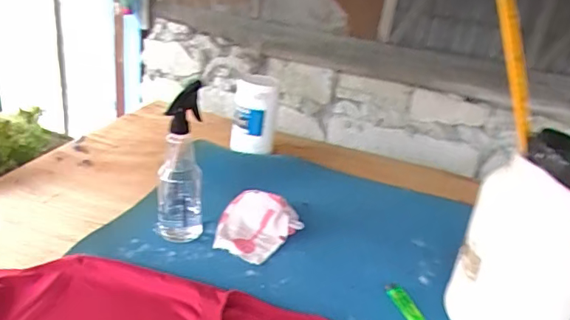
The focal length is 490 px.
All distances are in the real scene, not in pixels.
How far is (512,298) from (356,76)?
813 millimetres

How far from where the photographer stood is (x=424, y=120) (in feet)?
4.139

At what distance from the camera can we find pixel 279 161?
1.035 metres

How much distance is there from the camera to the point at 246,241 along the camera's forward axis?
2.662 feet

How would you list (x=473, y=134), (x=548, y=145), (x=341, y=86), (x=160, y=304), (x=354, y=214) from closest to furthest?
(x=548, y=145) → (x=160, y=304) → (x=354, y=214) → (x=473, y=134) → (x=341, y=86)

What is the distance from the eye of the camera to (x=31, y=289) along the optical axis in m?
0.655

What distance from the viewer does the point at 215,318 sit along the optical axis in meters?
0.642

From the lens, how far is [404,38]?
1.288 metres

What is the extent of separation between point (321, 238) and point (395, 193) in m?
0.220

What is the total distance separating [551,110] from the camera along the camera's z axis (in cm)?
115.6

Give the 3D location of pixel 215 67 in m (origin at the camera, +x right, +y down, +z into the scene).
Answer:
(-0.201, -0.267, 1.419)

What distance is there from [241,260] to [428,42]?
2.838 ft

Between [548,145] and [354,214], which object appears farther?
[354,214]

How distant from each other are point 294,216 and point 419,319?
0.867ft

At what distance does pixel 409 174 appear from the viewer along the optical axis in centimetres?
124.0

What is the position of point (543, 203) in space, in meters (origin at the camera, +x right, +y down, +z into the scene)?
(0.297, 0.050, 0.567)

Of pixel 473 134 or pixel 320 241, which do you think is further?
pixel 473 134

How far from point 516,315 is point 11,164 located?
900mm

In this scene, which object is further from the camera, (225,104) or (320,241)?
(225,104)

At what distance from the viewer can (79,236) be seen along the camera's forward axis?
2.573 ft

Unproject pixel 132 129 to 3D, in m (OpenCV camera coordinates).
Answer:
(-0.350, -0.070, 1.132)

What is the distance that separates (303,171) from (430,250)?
30.7cm

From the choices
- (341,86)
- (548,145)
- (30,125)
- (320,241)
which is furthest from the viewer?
(341,86)
